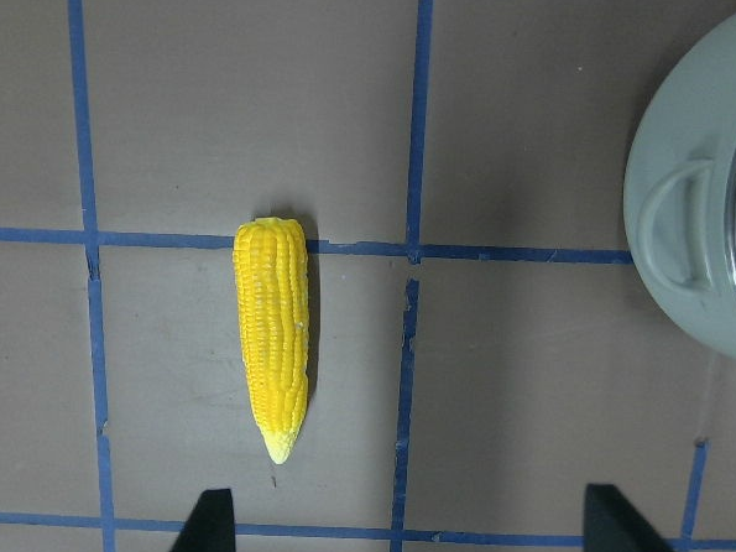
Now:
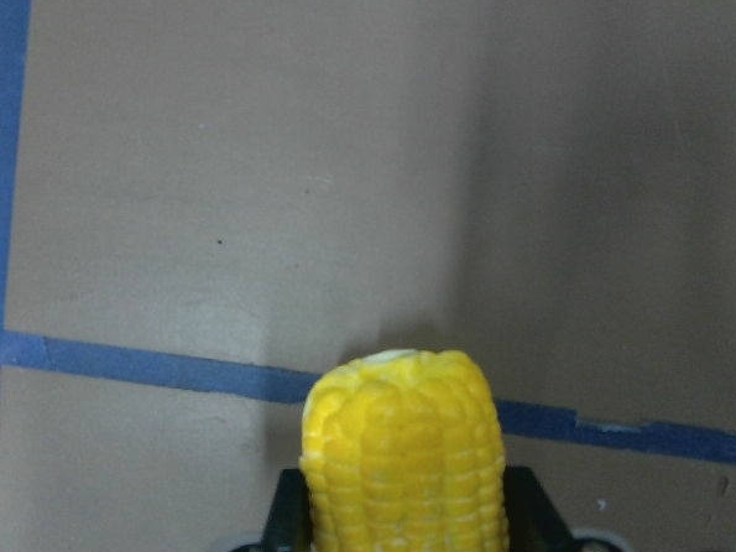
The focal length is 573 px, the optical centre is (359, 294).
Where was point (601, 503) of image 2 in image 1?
[343, 276]
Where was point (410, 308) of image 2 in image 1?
[256, 206]
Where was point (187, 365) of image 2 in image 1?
[172, 237]
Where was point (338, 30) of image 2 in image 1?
[211, 96]
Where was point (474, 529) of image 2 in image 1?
[268, 274]
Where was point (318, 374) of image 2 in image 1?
[224, 236]
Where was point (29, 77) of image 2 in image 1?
[92, 127]
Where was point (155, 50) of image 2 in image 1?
[140, 111]
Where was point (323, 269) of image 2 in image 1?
[220, 193]
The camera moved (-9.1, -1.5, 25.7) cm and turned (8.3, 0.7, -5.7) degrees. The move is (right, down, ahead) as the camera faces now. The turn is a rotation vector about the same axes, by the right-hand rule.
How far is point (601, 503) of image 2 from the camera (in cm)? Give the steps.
Same point in image 1: (343, 276)
Lens distortion: small
Without the rotation = (343, 276) rotated by (-8.3, -0.7, 5.7) degrees = (334, 357)
Disparity in x = 334 − 601 = -267 px
Pixels from centre = 334 − 359 = -25 px
Depth = (focal length × move right − pixels from centre × move ahead) ÷ disparity = (573 × (-9.1) − (-25) × 25.7) ÷ (-267) = (-5214.3 − (-642.5)) ÷ (-267) = -4571.8 ÷ (-267) = 17.1 cm
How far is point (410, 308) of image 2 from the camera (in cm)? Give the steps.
Same point in image 1: (256, 206)
Lens distortion: small
Without the rotation = (256, 206) rotated by (-8.3, -0.7, 5.7) degrees = (255, 279)
Disparity in x = 255 − 410 = -155 px
Pixels from centre = 255 − 359 = -104 px
Depth = (focal length × move right − pixels from centre × move ahead) ÷ disparity = (573 × (-9.1) − (-104) × 25.7) ÷ (-155) = (-5214.3 − (-2672.8)) ÷ (-155) = -2541.5 ÷ (-155) = 16.4 cm
